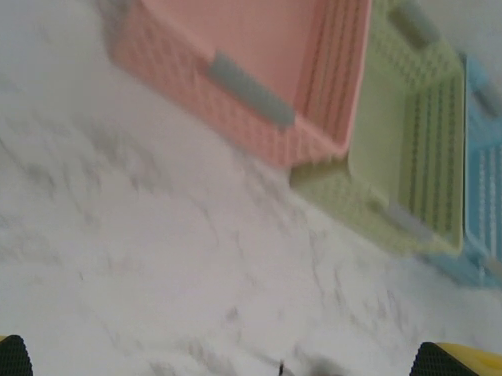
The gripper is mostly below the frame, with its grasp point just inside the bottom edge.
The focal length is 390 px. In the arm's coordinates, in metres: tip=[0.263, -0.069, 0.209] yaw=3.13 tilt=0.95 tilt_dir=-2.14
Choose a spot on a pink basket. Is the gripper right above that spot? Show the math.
Pink basket: pixel (269, 70)
Where the gripper would land: (41, 344)
Error right in the picture ≈ 0.193 m
Error up in the picture ≈ 0.282 m
Picture right, in the arm's axes = (cos(yaw), sin(yaw)) = (cos(3.13), sin(3.13)) = (-1.000, 0.012)
Picture up, in the arm's axes = (-sin(yaw), cos(yaw)) = (-0.012, -1.000)
Move = error right × picture right + error up × picture up = 0.193 × (-1.000, 0.012) + 0.282 × (-0.012, -1.000) = (-0.196, -0.280) m
Target = tip + move = (0.263, -0.069) + (-0.196, -0.280) = (0.067, -0.349) m
Length of the move = √((-0.196)² + (-0.280)²) = 0.342 m
Lined up (within 0.02 m)? 0.342 ≥ 0.02, so no
